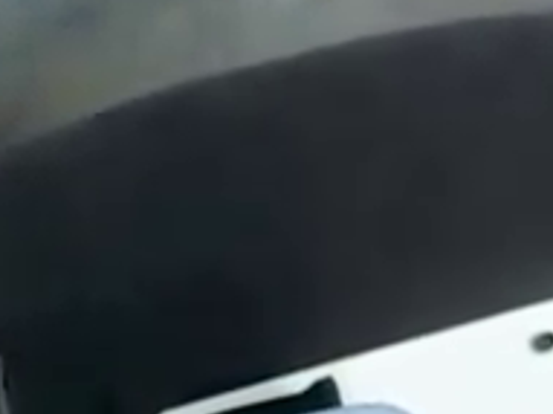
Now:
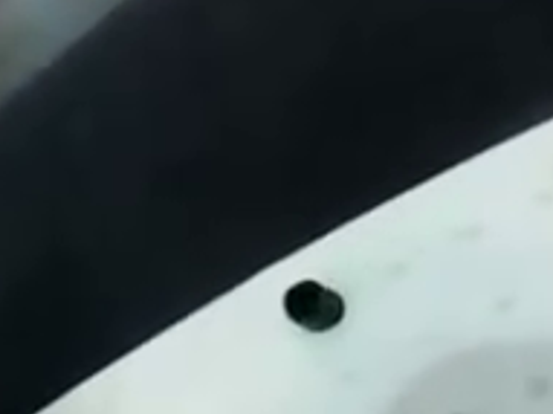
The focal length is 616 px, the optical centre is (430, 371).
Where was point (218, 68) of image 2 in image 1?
[457, 163]
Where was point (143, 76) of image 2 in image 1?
[386, 138]
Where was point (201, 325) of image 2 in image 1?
[468, 337]
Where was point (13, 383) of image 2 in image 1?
[266, 343]
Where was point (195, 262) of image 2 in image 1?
[454, 295]
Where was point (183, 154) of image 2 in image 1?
[437, 219]
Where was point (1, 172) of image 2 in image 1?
[218, 157]
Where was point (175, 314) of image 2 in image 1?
[439, 324]
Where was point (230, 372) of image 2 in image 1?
[490, 367]
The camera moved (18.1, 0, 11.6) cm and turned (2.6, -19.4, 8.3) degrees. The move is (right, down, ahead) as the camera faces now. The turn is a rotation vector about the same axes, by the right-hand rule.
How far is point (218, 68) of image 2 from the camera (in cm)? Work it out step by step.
Match in image 1: (457, 163)
Lens distortion: too large to triangulate
Depth ≈ 18.9 cm
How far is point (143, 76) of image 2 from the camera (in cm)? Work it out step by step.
Match in image 1: (386, 138)
Lens distortion: too large to triangulate
Depth ≈ 20.3 cm
